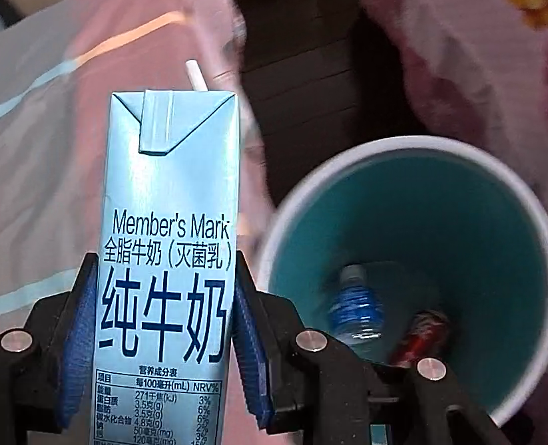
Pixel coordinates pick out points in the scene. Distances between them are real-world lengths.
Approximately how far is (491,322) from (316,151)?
1.899ft

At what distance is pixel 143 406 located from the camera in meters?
0.098

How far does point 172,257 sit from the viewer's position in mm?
103

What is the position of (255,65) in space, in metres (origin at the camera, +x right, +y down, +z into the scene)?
(-0.036, -0.383, 0.957)

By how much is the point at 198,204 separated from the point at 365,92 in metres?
0.855

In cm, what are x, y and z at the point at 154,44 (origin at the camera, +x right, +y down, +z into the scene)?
(-9.8, -15.4, 31.8)

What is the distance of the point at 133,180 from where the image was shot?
0.104 m

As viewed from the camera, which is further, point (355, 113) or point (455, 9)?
point (355, 113)

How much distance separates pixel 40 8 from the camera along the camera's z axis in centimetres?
89.4

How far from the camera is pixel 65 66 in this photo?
0.328 m

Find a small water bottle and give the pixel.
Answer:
(354,306)

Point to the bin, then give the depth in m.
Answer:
(497, 233), 0.314 m

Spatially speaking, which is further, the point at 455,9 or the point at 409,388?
the point at 455,9

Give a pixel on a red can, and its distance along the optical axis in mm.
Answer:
[424,333], 434 mm

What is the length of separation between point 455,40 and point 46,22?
1.534ft

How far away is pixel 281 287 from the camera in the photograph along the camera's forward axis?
32.5 centimetres

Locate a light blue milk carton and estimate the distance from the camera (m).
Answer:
(168, 267), 0.103 m

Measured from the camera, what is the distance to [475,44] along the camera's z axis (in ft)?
1.193

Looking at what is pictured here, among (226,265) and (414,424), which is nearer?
(414,424)

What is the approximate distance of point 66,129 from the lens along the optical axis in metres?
0.299

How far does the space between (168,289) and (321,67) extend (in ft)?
3.008
